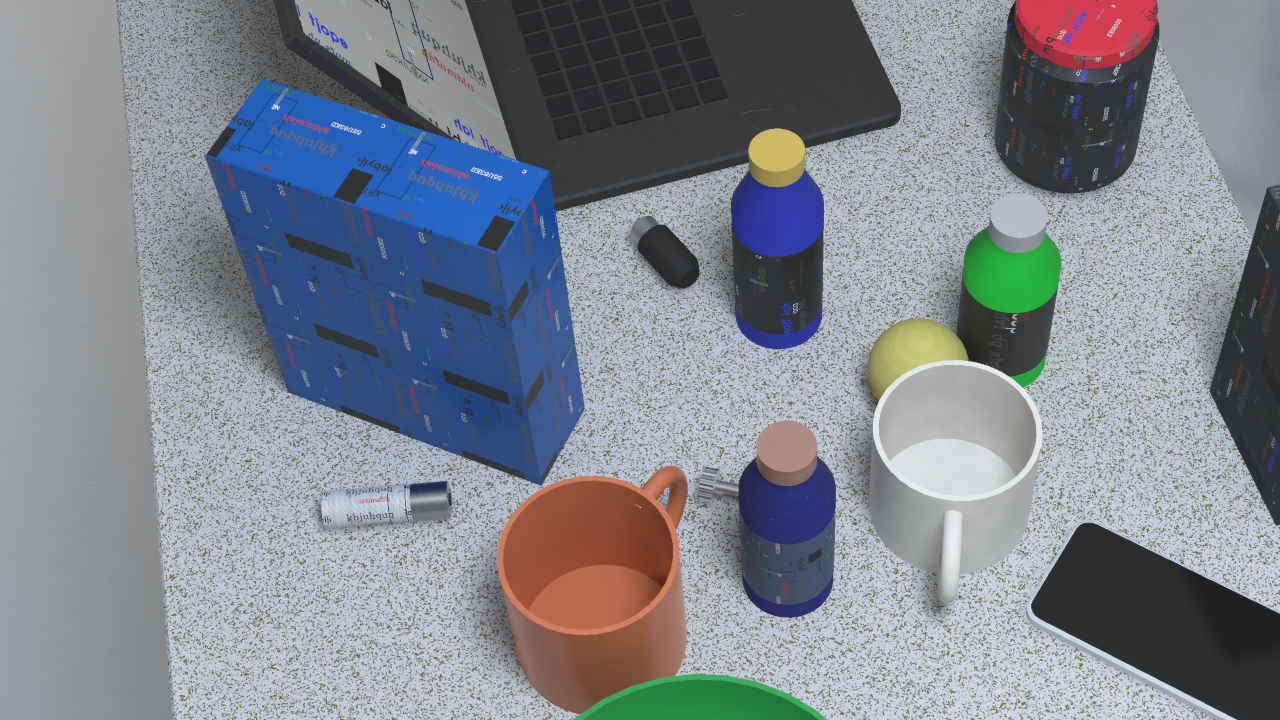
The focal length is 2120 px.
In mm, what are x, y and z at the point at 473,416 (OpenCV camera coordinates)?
(-91, 31, 1159)

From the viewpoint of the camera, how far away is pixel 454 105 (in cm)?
126.5

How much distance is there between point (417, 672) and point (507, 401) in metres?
0.152

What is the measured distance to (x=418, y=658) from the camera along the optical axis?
3.716 ft

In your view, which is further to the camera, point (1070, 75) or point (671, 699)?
point (1070, 75)

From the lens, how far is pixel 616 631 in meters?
1.034

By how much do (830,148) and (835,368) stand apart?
16.7 cm

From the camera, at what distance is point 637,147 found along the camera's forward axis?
1.313m

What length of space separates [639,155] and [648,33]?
10.2 centimetres

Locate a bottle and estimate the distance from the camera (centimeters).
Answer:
[1010, 290], 113.3 centimeters

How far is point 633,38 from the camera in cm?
136.5

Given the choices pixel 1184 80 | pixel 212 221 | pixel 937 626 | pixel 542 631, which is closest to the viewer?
pixel 542 631

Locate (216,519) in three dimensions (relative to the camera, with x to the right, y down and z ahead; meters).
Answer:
(-0.238, 0.090, 1.191)

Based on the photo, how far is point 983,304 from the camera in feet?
3.771

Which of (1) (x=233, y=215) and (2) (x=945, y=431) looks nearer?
(1) (x=233, y=215)

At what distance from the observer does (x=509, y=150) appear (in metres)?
1.302

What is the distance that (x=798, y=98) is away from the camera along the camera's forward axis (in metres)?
1.328

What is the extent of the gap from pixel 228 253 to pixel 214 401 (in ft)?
0.360
